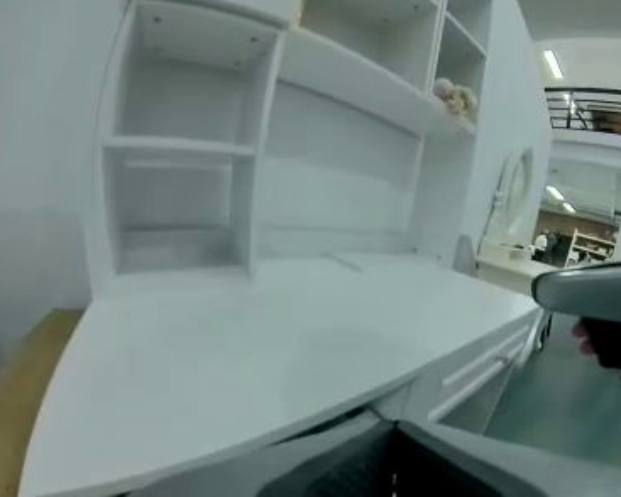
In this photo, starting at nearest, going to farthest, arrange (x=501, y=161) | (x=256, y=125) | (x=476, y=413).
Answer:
(x=256, y=125) < (x=476, y=413) < (x=501, y=161)

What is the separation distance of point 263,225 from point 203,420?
60.6cm

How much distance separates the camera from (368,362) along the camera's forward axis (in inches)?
10.64

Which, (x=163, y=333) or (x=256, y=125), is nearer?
(x=163, y=333)

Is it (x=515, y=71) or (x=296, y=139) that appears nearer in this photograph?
(x=296, y=139)

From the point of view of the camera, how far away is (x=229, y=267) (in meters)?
0.613

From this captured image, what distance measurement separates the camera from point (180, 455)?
150 mm

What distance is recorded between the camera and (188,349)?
287 mm

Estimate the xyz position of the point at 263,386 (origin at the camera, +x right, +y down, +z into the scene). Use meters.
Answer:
(-0.052, 0.130, 0.231)

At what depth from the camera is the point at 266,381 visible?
0.783 feet

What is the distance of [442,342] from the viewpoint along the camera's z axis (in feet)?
1.031

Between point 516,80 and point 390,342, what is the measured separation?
6.229 feet

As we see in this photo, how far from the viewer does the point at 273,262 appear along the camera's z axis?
69.3 centimetres

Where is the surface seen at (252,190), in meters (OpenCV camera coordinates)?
(-0.108, -0.108, 0.494)

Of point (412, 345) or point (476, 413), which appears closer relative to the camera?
point (412, 345)

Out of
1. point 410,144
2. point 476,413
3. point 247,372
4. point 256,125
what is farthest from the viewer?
point 410,144

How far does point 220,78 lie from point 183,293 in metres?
0.519

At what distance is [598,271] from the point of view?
0.088m

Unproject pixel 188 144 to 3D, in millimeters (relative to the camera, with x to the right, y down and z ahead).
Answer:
(-206, -173, 428)

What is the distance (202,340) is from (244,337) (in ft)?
0.170

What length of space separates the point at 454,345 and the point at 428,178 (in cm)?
80.6

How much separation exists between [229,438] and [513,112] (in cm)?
196.7

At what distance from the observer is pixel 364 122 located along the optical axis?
32.74 inches
